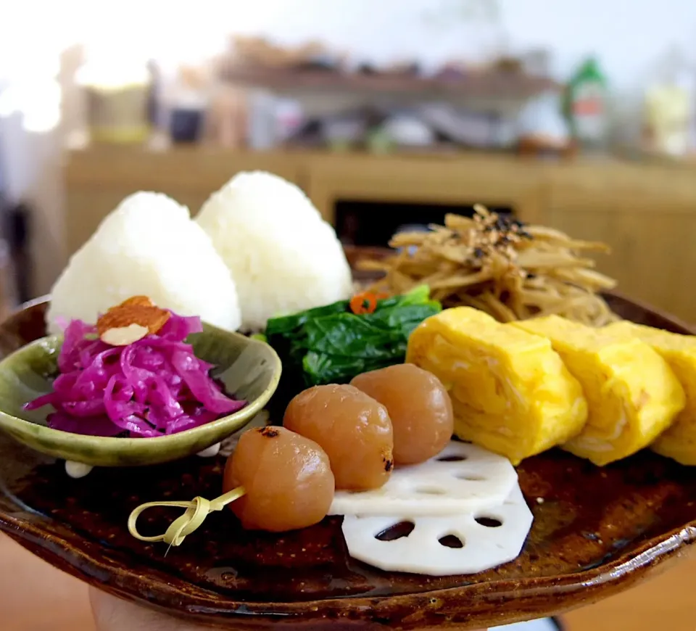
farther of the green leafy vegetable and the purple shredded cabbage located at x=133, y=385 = green leafy vegetable
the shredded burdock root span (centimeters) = 9
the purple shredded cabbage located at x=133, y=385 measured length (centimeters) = 6
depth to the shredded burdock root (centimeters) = 37
